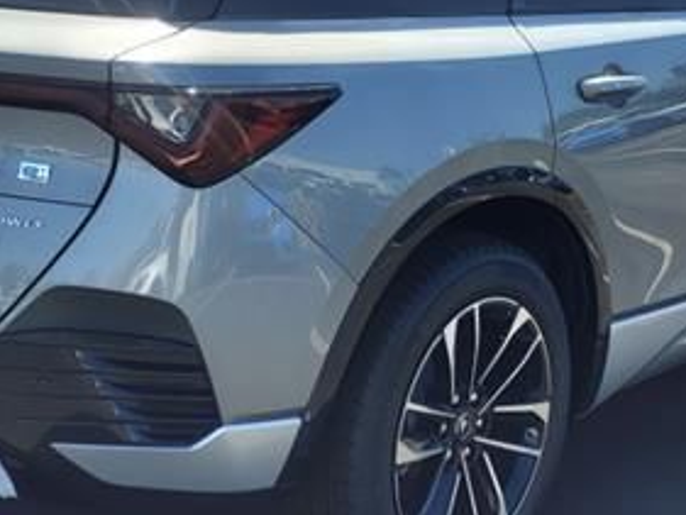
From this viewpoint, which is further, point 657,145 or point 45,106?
point 657,145

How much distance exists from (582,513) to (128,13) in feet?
6.27

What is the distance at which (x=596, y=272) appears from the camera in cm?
334

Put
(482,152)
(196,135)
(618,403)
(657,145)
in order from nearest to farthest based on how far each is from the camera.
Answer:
(196,135), (482,152), (657,145), (618,403)

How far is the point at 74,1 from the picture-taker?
2.62m

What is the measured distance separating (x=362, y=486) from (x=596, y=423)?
1.69 m

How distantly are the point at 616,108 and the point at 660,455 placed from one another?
4.18ft

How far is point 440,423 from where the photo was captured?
3.09 meters

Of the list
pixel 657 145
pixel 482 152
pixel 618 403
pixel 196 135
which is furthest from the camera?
pixel 618 403

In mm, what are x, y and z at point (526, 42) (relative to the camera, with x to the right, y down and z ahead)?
(409, -480, 3107)

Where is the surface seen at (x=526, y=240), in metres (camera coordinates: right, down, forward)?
(0.42, -0.04, 3.26)

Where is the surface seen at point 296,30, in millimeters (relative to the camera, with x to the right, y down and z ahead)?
(-89, -436, 2660)

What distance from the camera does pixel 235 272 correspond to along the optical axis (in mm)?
2493

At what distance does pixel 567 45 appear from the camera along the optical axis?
10.5 ft

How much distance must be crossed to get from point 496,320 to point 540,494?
0.53 metres

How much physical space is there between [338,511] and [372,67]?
0.89 meters

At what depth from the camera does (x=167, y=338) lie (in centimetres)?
248

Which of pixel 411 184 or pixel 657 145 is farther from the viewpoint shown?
pixel 657 145

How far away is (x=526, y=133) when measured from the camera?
301cm

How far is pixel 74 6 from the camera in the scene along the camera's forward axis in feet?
8.56

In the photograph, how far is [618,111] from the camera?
330cm

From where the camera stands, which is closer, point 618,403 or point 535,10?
point 535,10

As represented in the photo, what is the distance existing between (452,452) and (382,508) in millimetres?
309
